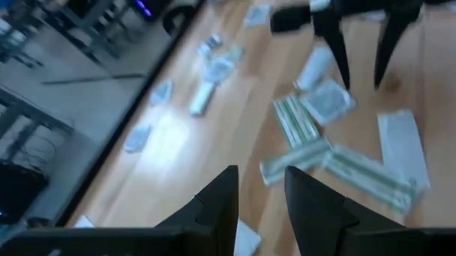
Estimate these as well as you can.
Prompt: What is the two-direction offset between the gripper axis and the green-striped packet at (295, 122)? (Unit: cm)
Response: Right 6.1 cm / down 3.6 cm

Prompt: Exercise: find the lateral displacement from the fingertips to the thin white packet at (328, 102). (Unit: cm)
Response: Right 10.2 cm

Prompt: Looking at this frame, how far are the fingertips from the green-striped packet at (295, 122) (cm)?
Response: About 22.5 cm

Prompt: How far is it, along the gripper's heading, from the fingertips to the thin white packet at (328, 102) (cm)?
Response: About 21.6 cm

